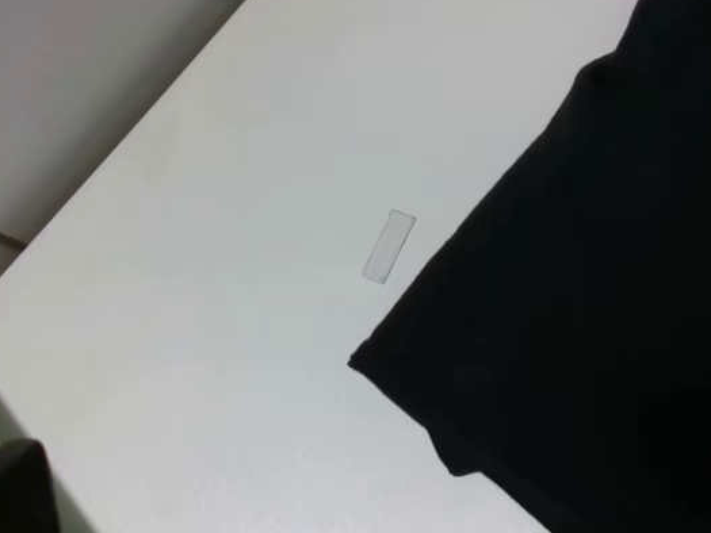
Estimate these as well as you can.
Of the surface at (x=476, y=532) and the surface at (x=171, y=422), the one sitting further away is the surface at (x=171, y=422).
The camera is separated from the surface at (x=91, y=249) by 37 centimeters.
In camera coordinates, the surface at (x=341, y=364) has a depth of 32 centimeters.
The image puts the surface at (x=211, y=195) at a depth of 36 centimeters.
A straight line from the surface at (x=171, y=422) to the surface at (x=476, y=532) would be 13 centimeters long.
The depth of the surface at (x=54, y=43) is 34 centimeters.
